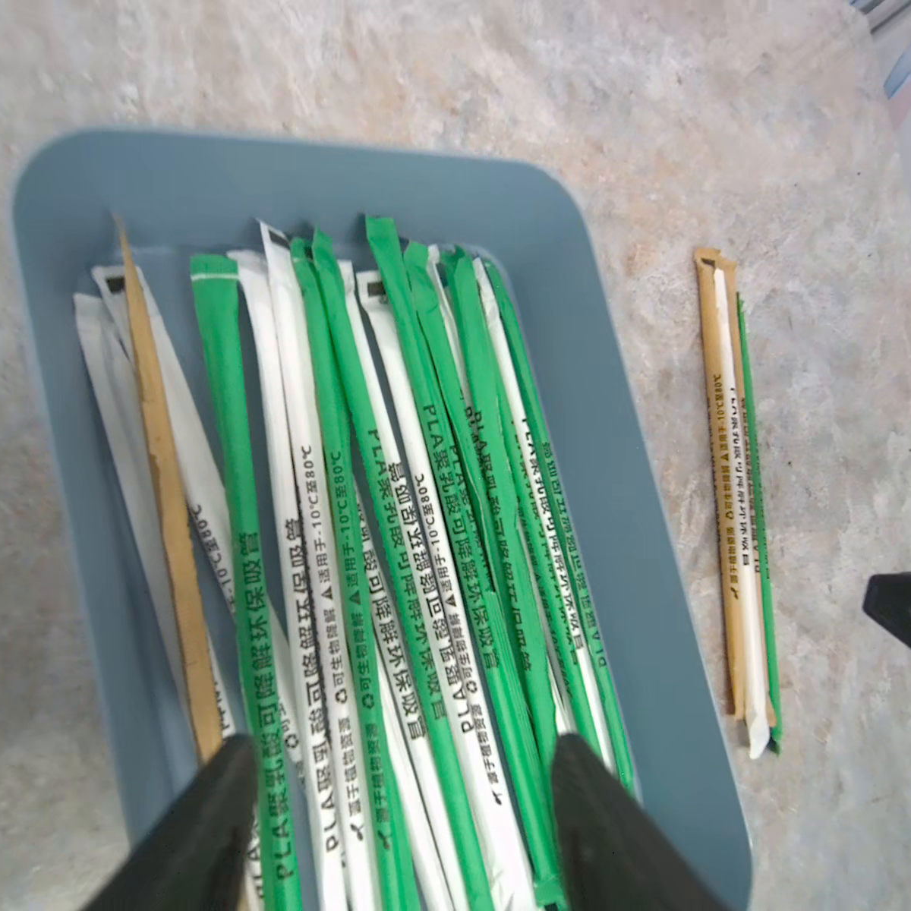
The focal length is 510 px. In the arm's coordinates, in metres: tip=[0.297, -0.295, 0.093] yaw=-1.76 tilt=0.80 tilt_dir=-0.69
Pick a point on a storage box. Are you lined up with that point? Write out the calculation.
Storage box: at (658, 551)
Going straight down, the gripper lands at: (318, 691)
Error right in the picture ≈ 0.119 m
Error up in the picture ≈ 0.039 m
Picture right, in the arm's axes = (cos(yaw), sin(yaw)) = (cos(-1.76), sin(-1.76)) = (-0.188, -0.982)
Picture up, in the arm's axes = (-sin(yaw), cos(yaw)) = (0.982, -0.188)
Move = error right * picture right + error up * picture up = 0.119 * (-0.188, -0.982) + 0.039 * (0.982, -0.188) = (0.016, -0.124) m
Target = tip + move = (0.297, -0.295) + (0.016, -0.124) = (0.313, -0.419) m
Distance to move = sqrt(0.016^2 + (-0.124)^2) = 0.125 m
Lined up (within 0.02 m)? 0.125 >= 0.02, so no
